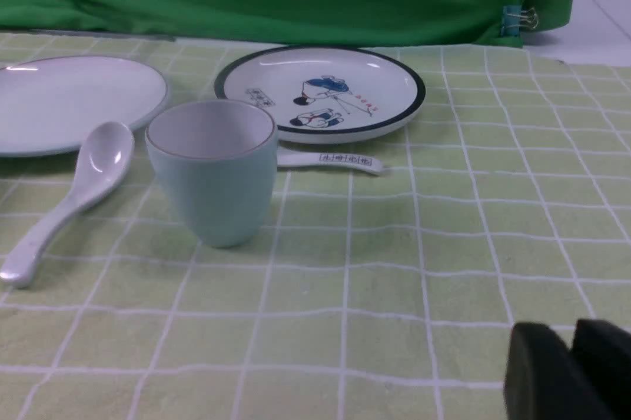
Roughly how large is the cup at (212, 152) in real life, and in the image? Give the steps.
Actual size ~ 9.1 cm
Opposite edges: (208, 100), (220, 247)
Size in the image = sqrt((220 - 208)**2 + (247 - 100)**2) = 147 px
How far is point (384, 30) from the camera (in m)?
0.617
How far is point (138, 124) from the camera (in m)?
0.412
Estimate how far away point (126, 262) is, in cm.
32.0
